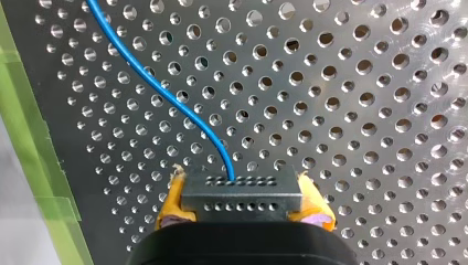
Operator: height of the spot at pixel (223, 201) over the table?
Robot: It's 12.7 centimetres up.
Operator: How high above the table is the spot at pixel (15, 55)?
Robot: It's 0.0 centimetres up.
